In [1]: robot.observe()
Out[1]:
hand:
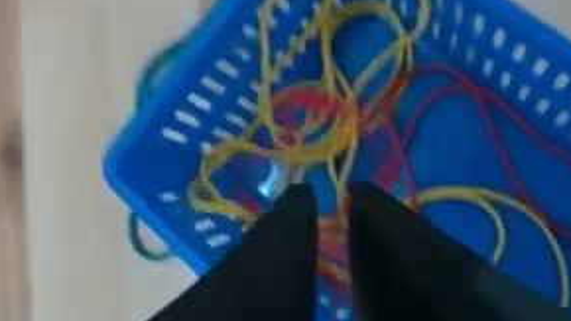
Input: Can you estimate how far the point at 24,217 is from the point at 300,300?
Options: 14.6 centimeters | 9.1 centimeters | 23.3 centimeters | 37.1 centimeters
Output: 23.3 centimeters
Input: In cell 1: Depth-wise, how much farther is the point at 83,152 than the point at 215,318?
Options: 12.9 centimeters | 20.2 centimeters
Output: 20.2 centimeters
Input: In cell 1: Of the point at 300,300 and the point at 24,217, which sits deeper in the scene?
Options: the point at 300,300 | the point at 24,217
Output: the point at 24,217
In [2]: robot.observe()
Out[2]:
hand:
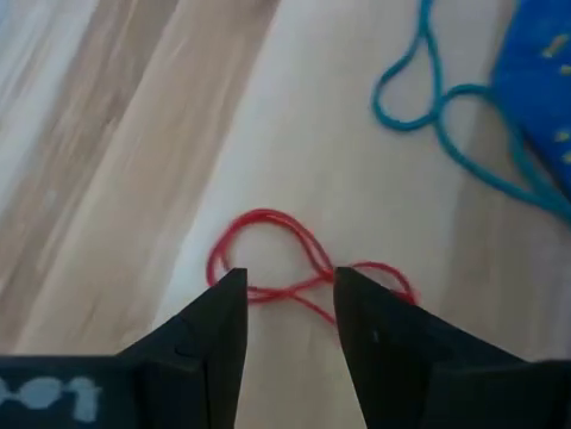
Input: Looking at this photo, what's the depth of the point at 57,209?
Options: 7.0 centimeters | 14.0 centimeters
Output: 14.0 centimeters
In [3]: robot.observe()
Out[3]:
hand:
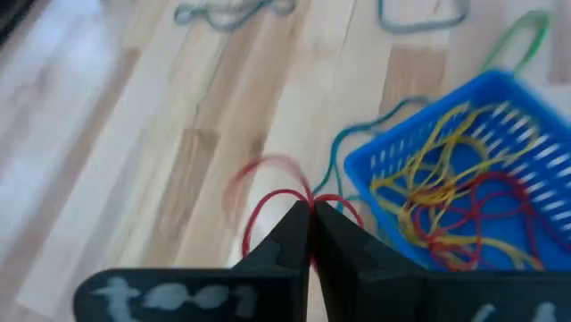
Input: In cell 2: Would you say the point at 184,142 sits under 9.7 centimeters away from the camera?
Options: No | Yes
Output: No
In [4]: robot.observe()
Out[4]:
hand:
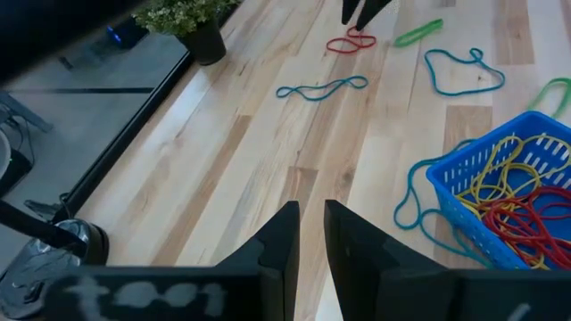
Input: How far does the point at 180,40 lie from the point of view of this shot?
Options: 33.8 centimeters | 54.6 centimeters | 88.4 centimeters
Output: 54.6 centimeters
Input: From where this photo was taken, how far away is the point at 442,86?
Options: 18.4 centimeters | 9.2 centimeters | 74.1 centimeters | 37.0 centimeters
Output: 37.0 centimeters
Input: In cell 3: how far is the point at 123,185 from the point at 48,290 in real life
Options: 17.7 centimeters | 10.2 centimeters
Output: 10.2 centimeters
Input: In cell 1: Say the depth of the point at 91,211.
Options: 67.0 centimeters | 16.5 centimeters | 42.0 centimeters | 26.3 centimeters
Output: 26.3 centimeters
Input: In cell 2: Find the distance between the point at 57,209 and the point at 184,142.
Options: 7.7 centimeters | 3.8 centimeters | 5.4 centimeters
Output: 5.4 centimeters
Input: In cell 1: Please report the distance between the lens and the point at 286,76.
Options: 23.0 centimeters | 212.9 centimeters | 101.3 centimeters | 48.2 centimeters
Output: 23.0 centimeters
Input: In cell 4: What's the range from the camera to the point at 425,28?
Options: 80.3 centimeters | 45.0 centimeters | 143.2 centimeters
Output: 45.0 centimeters
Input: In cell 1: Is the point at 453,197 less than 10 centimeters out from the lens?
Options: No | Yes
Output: No
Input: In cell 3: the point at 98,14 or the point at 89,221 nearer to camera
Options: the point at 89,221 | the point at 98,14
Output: the point at 89,221
